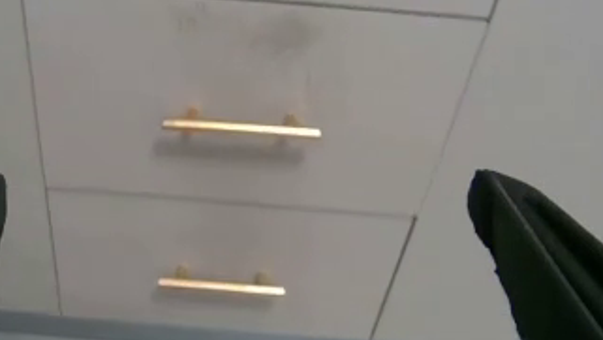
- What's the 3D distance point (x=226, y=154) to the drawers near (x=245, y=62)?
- Somewhere around 100 mm.
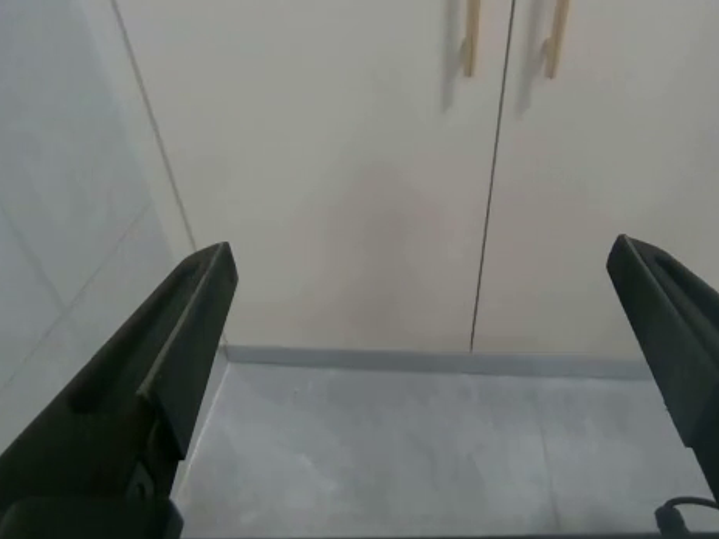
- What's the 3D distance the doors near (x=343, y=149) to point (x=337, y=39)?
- Somewhere around 120 mm.
